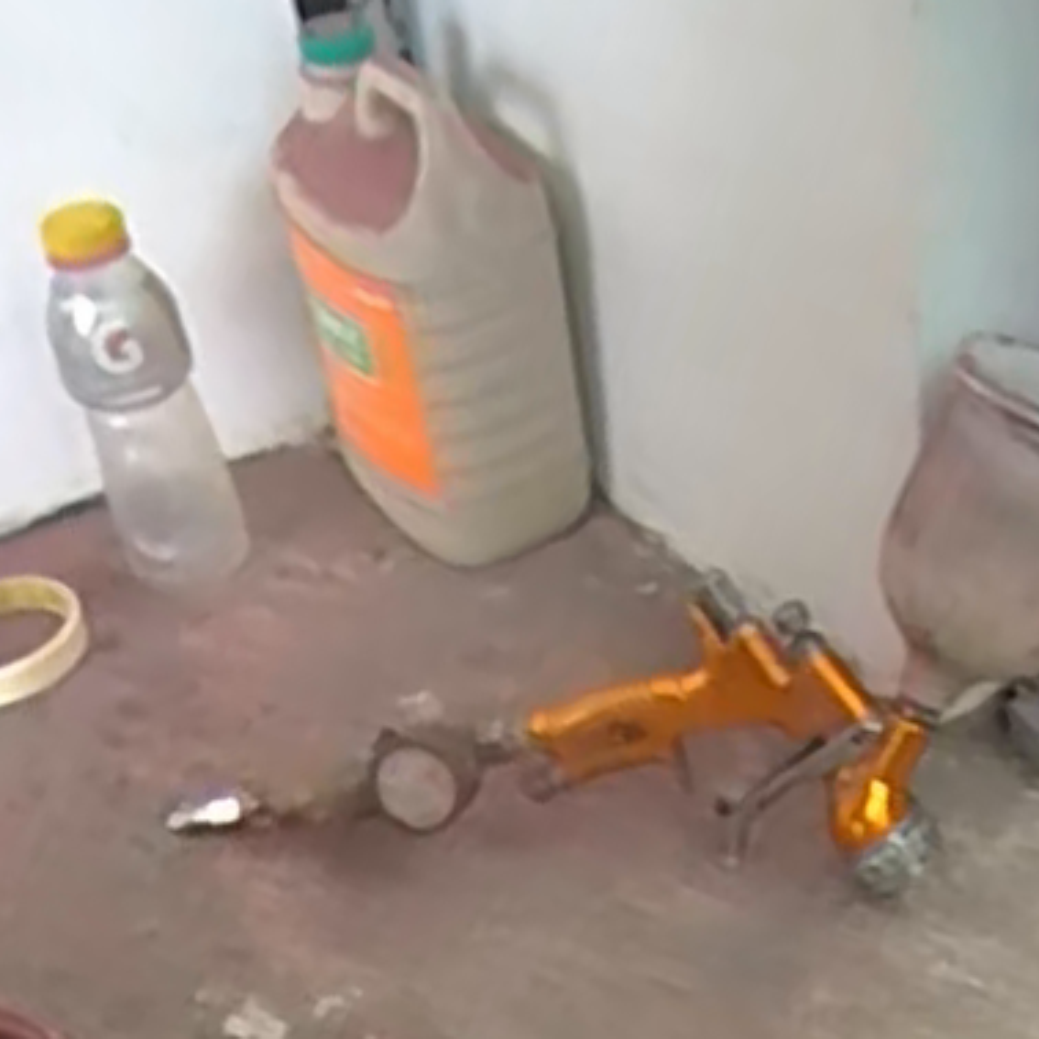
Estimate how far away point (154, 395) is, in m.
0.910
